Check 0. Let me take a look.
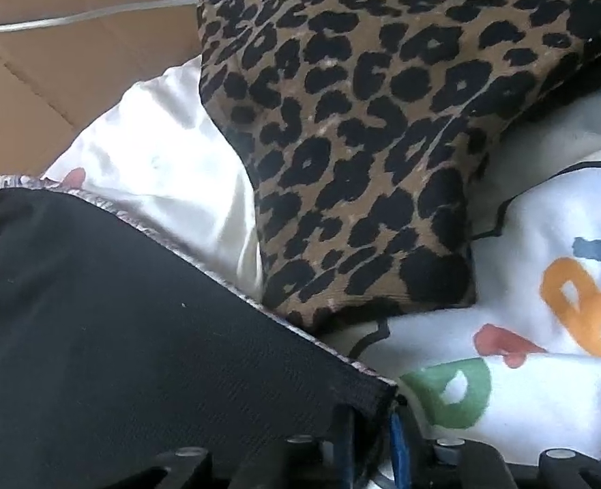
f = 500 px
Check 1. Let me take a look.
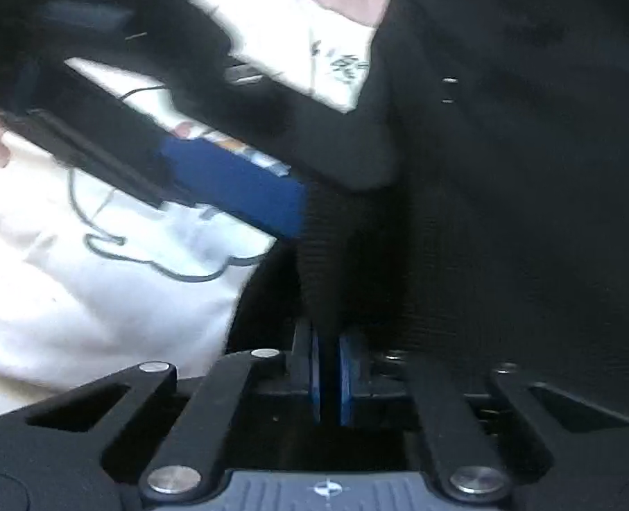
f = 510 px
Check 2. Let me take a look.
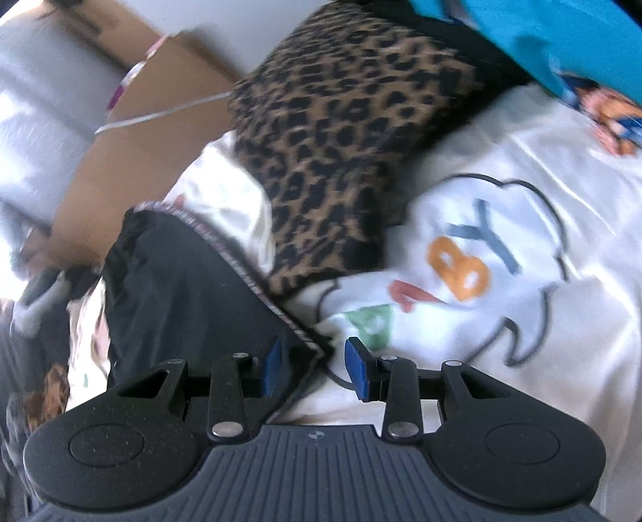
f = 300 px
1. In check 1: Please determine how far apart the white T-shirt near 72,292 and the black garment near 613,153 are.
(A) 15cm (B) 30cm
(B) 30cm
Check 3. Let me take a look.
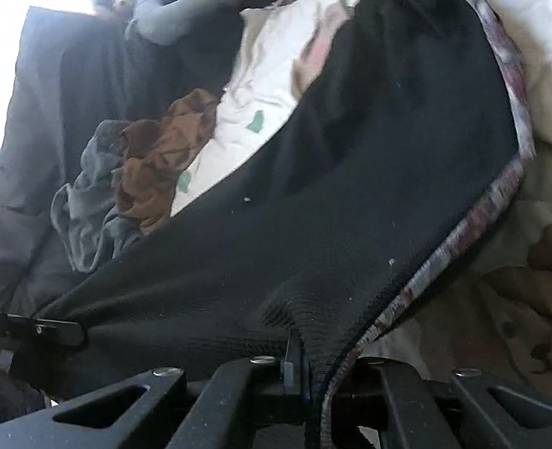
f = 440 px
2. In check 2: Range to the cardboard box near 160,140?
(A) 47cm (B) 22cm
(A) 47cm
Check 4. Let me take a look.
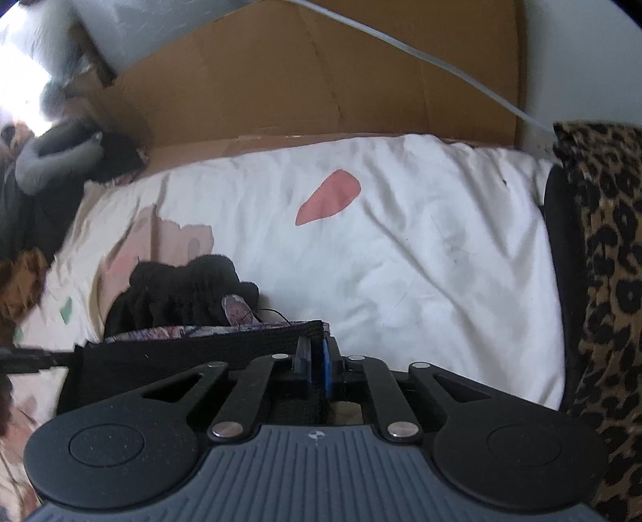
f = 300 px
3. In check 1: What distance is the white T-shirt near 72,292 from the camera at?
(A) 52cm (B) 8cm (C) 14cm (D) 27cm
(D) 27cm
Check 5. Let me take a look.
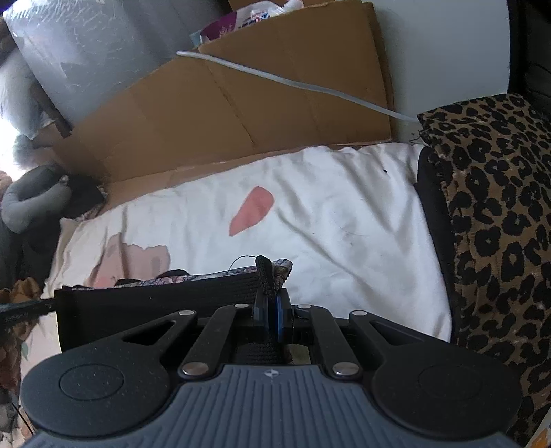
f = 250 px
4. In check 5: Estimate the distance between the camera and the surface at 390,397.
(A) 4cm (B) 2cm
(A) 4cm
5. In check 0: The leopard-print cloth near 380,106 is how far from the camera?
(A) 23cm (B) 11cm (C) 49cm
(A) 23cm
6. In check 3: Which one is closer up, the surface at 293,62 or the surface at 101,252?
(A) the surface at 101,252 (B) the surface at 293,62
(B) the surface at 293,62
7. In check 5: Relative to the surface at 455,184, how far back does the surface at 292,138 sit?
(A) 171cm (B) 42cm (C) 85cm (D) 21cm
(D) 21cm
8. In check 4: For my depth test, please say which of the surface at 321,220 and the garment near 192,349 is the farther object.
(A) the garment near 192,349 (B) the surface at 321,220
(B) the surface at 321,220
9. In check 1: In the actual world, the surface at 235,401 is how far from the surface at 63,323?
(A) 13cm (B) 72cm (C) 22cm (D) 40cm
(C) 22cm
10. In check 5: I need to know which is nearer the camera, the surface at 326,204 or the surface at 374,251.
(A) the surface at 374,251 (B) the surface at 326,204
(A) the surface at 374,251
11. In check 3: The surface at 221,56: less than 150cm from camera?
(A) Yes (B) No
(A) Yes
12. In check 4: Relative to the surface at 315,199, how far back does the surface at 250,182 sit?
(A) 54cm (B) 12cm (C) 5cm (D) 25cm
(C) 5cm
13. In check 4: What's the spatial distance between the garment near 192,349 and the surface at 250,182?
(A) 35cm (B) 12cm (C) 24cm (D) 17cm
(C) 24cm
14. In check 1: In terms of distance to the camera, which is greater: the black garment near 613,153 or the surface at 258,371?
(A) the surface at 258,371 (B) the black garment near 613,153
(B) the black garment near 613,153
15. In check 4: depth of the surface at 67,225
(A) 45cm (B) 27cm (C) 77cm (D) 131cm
(A) 45cm
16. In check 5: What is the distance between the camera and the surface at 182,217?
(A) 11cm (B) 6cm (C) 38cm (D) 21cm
(C) 38cm
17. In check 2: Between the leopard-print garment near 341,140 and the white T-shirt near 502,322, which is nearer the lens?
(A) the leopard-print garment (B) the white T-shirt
(B) the white T-shirt
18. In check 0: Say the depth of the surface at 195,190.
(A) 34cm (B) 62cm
(A) 34cm
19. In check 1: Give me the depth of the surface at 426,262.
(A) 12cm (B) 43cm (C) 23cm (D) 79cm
(C) 23cm
